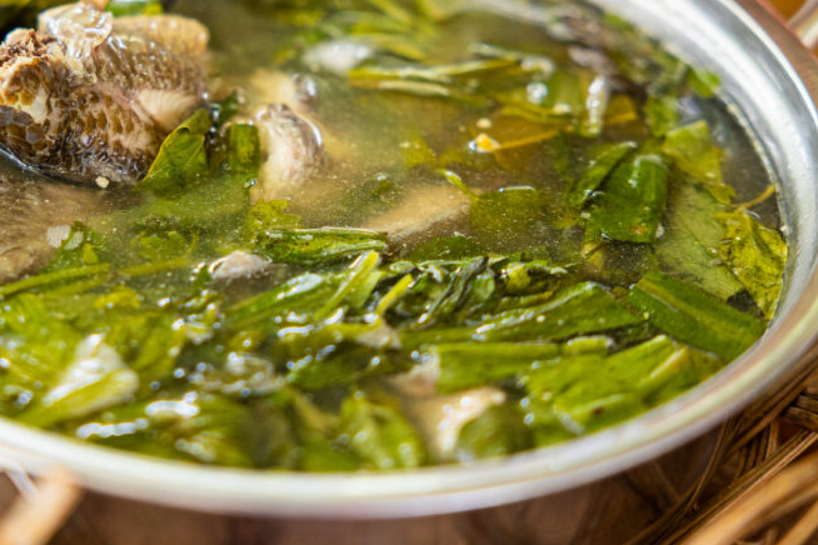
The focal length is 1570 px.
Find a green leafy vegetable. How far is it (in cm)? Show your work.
Location: (693, 315)
Opposite edges: (632, 288), (753, 341)
Apparent span = sqrt((753 - 632)^2 + (341 - 288)^2) = 132 px
True span ≈ 2.7 cm
Distance from the camera = focal length * true span / apparent span = 1570 * 2.7 / 132 = 32.1 cm
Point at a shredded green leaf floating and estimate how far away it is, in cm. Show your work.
Location: (754, 256)
Opposite edges: (734, 210), (777, 310)
Apparent span = sqrt((777 - 734)^2 + (310 - 210)^2) = 109 px
True span ≈ 2.3 cm
Distance from the camera = focal length * true span / apparent span = 1570 * 2.3 / 109 = 33.1 cm
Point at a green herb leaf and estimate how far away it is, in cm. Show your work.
Location: (605, 385)
Opposite edges: (524, 405), (694, 363)
Apparent span = sqrt((694 - 524)^2 + (405 - 363)^2) = 175 px
True span ≈ 3.4 cm
Distance from the camera = focal length * true span / apparent span = 1570 * 3.4 / 175 = 30.5 cm
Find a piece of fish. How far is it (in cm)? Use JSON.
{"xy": [89, 90], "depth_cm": 34.1}
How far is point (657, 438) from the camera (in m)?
0.265
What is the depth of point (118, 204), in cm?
34.3
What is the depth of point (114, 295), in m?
0.319
